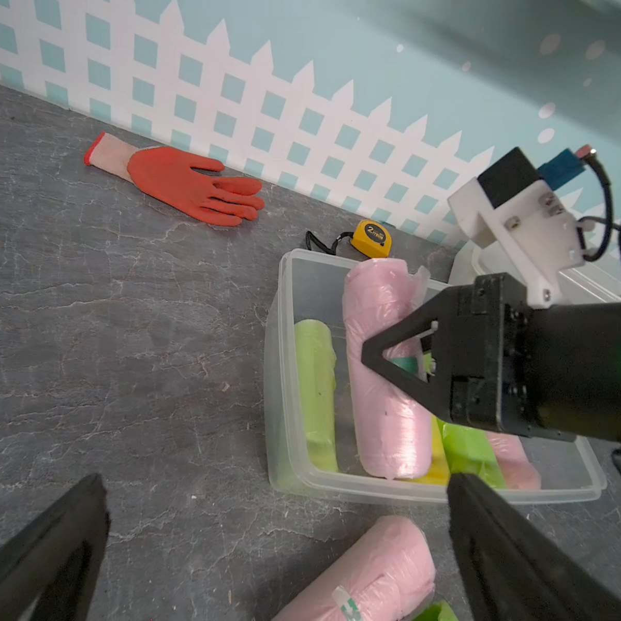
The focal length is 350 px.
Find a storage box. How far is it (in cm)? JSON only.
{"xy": [311, 272], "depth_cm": 34.6}
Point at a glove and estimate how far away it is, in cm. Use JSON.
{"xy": [218, 201], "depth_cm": 46.2}
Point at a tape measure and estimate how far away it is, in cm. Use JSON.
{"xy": [370, 238], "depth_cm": 51.1}
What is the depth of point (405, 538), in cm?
26.3
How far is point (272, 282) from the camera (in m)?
0.430
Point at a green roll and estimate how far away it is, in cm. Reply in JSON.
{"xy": [315, 350], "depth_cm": 32.6}
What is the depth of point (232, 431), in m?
0.310
